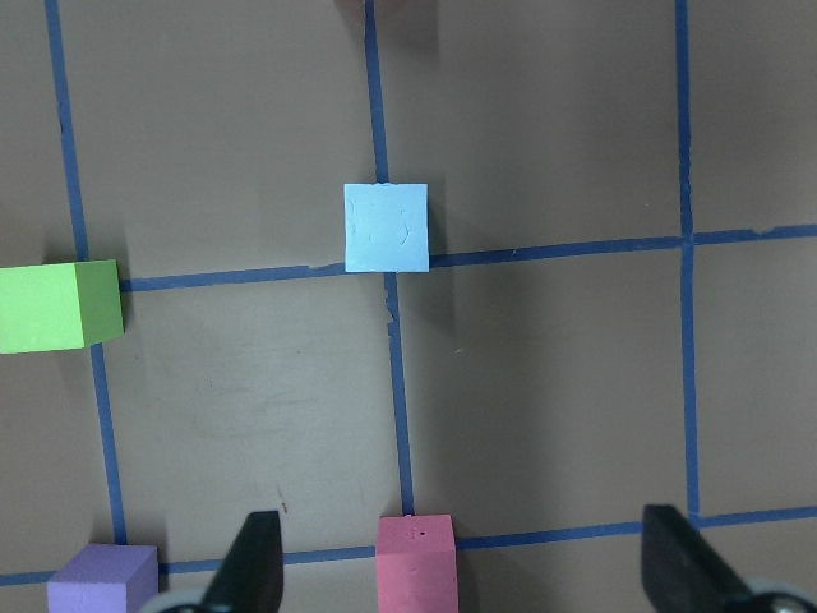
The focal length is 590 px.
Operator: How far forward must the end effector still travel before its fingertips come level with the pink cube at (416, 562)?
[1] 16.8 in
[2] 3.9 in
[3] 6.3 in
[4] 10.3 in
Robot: [4]
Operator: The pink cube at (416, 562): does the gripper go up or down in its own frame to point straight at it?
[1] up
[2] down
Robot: [2]
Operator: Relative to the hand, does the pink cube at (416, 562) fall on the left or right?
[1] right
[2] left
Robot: [2]
